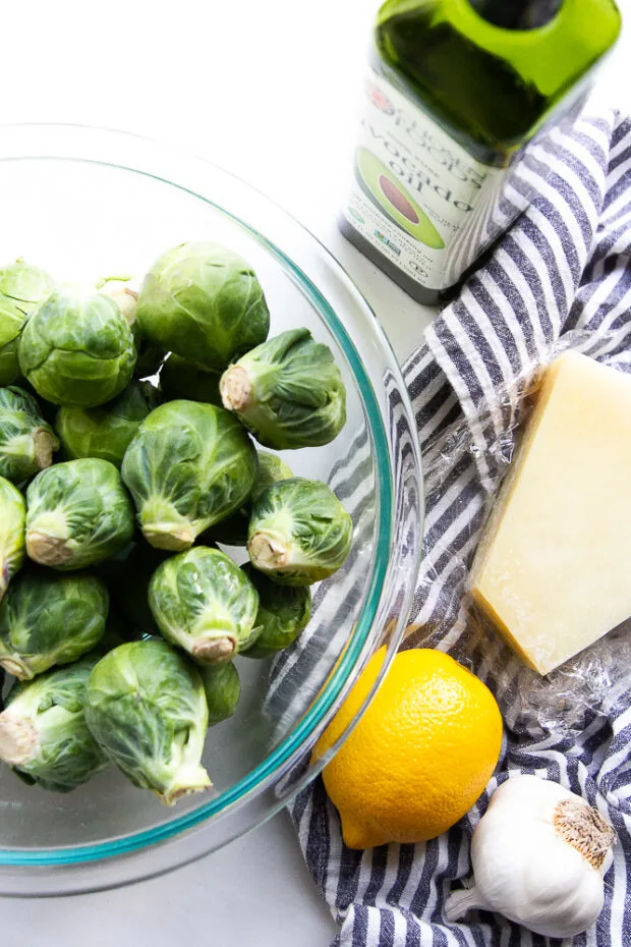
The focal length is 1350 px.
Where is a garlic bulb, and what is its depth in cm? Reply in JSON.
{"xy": [538, 859], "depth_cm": 53.7}
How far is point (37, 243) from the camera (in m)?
0.551
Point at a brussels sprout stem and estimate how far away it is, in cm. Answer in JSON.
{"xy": [185, 784], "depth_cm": 42.0}
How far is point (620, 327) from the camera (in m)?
0.596
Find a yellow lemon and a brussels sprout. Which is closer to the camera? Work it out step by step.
Yellow lemon: at (411, 749), depth ≈ 51.6 cm
Brussels sprout: at (151, 718), depth ≈ 42.3 cm
Compare the depths: 42.3 < 51.6
Closer to the camera: brussels sprout
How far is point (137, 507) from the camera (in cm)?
44.5
